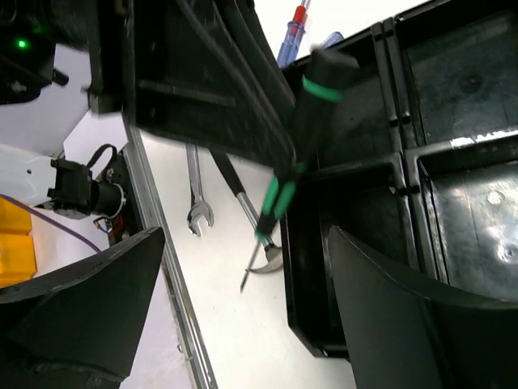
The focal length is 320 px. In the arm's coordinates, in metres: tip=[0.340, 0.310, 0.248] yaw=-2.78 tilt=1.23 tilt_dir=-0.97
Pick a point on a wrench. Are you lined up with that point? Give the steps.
Wrench: pixel (200, 208)
Where the gripper would land if lowered vertically: (264, 239)
Gap right in the image ≈ -0.248 m
Gap up in the image ≈ 0.091 m
Image right, in the arm's axes = (cos(yaw), sin(yaw)) = (cos(-2.78), sin(-2.78)) = (-0.935, -0.354)
Image up, in the arm's axes = (-sin(yaw), cos(yaw)) = (0.354, -0.935)
Move = gap right · image right + gap up · image up = -0.248 · (-0.935, -0.354) + 0.091 · (0.354, -0.935) = (0.264, 0.003) m
Goal = tip + move = (0.340, 0.310) + (0.264, 0.003) = (0.604, 0.313) m
Distance to move = √(0.264² + 0.003²) = 0.264 m
Lined up (within 0.02 m)? 0.264 ≥ 0.02, so no
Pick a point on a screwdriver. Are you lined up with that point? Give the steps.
Screwdriver: pixel (288, 52)
Where the gripper would land if lowered vertically: (264, 239)
Gap right in the image ≈ -0.083 m, ignoring height (the point only appears right of the landing spot because of the viewpoint)
Gap up in the image ≈ 0.288 m
Image right, in the arm's axes = (cos(yaw), sin(yaw)) = (cos(-2.78), sin(-2.78)) = (-0.935, -0.354)
Image up, in the arm's axes = (-sin(yaw), cos(yaw)) = (0.354, -0.935)
Move = gap right · image right + gap up · image up = -0.083 · (-0.935, -0.354) + 0.288 · (0.354, -0.935) = (0.180, -0.240) m
Goal = tip + move = (0.340, 0.310) + (0.180, -0.240) = (0.520, 0.070) m
Distance to move = √(0.180² + (-0.240)²) = 0.300 m
Lined up (within 0.02 m)? 0.300 ≥ 0.02, so no
